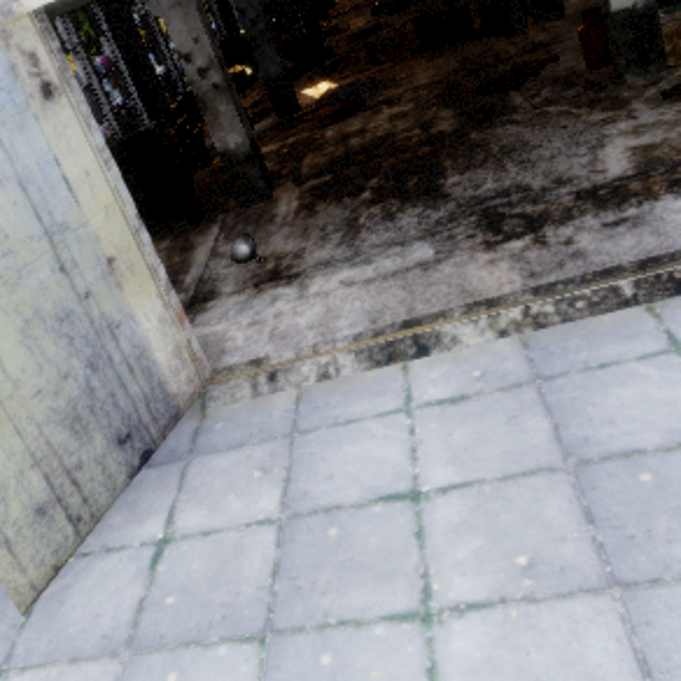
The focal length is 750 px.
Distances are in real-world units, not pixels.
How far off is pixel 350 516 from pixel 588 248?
368cm

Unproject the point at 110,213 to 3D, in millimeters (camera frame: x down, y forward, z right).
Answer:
(-1148, 6341, -2063)

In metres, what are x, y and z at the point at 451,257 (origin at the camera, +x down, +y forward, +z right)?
(-0.93, 8.24, 1.12)

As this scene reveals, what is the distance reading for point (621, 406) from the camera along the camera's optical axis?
565cm

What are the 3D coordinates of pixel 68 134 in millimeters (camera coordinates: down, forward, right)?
(-1769, 5933, -2320)

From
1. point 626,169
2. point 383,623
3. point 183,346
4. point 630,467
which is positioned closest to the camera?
point 383,623

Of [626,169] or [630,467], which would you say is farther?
[626,169]

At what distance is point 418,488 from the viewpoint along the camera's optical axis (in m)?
5.53

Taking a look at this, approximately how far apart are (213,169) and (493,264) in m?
9.24

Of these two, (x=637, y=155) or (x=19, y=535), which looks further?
(x=637, y=155)

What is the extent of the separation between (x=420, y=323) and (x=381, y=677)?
11.7 ft

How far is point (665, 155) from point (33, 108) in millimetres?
6732

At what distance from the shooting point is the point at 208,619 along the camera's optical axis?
5.04 metres

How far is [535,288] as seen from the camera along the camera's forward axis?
7169 mm

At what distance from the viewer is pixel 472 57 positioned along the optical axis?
16.1m

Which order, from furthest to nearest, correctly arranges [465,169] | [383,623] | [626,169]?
[465,169] → [626,169] → [383,623]

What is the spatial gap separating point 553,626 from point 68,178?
469cm

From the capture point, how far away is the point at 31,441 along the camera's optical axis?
549 cm

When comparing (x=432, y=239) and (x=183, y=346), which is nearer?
(x=183, y=346)

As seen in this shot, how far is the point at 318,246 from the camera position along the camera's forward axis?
384 inches

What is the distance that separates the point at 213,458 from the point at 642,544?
11.1 ft

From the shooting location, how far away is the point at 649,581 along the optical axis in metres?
4.44

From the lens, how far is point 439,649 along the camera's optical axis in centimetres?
441
